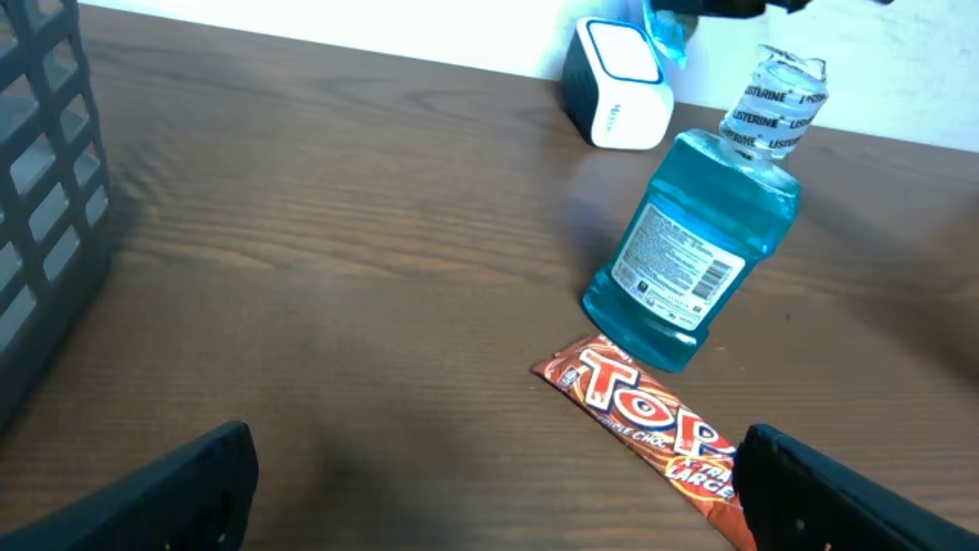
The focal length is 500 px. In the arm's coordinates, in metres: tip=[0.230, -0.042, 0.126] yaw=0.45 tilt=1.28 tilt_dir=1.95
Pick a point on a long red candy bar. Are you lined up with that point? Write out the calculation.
Long red candy bar: pixel (592, 372)
Where the gripper would land if lowered vertically: below the image
Error right in the image ≈ 0.089 m
Error up in the image ≈ 0.124 m
Image right, in the arm's axes = (cos(yaw), sin(yaw)) = (cos(0.45), sin(0.45)) = (0.900, 0.435)
Image up, in the arm's axes = (-sin(yaw), cos(yaw)) = (-0.435, 0.900)
Move = error right * image right + error up * image up = 0.089 * (0.900, 0.435) + 0.124 * (-0.435, 0.900) = (0.026, 0.150) m
New position = tip + move = (0.230, -0.042) + (0.026, 0.150) = (0.256, 0.108) m
Distance to move = sqrt(0.026^2 + 0.150^2) = 0.152 m
Lined up (within 0.02 m)? 0.152 >= 0.02, so no
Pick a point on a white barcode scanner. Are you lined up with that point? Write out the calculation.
White barcode scanner: pixel (617, 91)
Where the gripper would land if lowered vertically: below the image
Error right in the image ≈ 0.136 m
Error up in the image ≈ 0.414 m
Image right, in the arm's axes = (cos(yaw), sin(yaw)) = (cos(0.45), sin(0.45)) = (0.900, 0.435)
Image up, in the arm's axes = (-sin(yaw), cos(yaw)) = (-0.435, 0.900)
Move = error right * image right + error up * image up = 0.136 * (0.900, 0.435) + 0.414 * (-0.435, 0.900) = (-0.058, 0.432) m
New position = tip + move = (0.230, -0.042) + (-0.058, 0.432) = (0.172, 0.390) m
Distance to move = sqrt((-0.058)^2 + 0.432^2) = 0.436 m
Lined up (within 0.02 m)? 0.436 >= 0.02, so no
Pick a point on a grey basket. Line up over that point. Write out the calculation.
Grey basket: pixel (52, 153)
Where the gripper would land if lowered vertically: below the image
Error right in the image ≈ -0.169 m
Error up in the image ≈ 0.130 m
Image right, in the arm's axes = (cos(yaw), sin(yaw)) = (cos(0.45), sin(0.45)) = (0.900, 0.435)
Image up, in the arm's axes = (-sin(yaw), cos(yaw)) = (-0.435, 0.900)
Move = error right * image right + error up * image up = -0.169 * (0.900, 0.435) + 0.130 * (-0.435, 0.900) = (-0.209, 0.043) m
New position = tip + move = (0.230, -0.042) + (-0.209, 0.043) = (0.021, 0.001) m
Distance to move = sqrt((-0.209)^2 + 0.043^2) = 0.213 m
Lined up before moving (within 0.02 m)? 0.213 >= 0.02, so no
